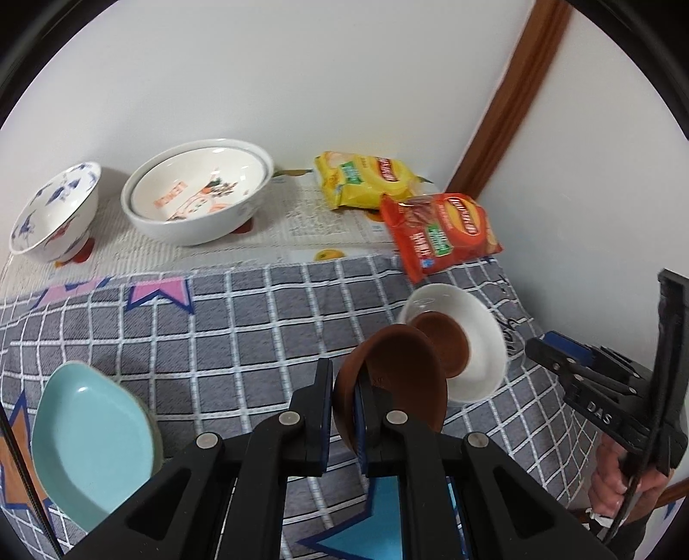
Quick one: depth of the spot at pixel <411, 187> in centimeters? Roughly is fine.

39 centimeters.

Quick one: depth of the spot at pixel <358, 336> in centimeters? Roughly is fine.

27 centimeters.

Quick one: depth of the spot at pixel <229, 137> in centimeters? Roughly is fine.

32 centimeters.

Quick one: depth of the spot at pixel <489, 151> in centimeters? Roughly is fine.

44 centimeters.

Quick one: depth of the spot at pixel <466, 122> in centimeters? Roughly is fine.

41 centimeters.

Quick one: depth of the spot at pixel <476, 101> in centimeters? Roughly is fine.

37 centimeters.

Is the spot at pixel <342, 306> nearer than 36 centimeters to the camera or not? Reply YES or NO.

YES.

